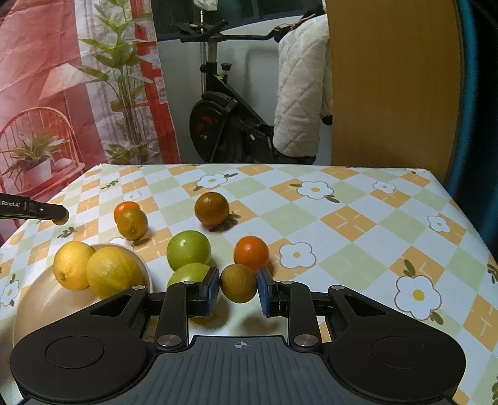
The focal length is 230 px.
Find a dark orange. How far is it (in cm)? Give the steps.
Position in the image: (212, 208)
Edge pixels: (200, 195), (223, 222)
Size in the image = √((223 − 200)² + (222 − 195)²) = 35 px
Physical size ≈ 4.4 cm
Depth = focal length × physical size ÷ size in the image = 230 × 4.4 ÷ 35 = 28.9 cm
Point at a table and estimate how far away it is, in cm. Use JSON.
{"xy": [358, 199], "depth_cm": 31.1}
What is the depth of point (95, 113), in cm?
81.0
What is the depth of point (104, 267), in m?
0.183
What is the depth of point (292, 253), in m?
0.247
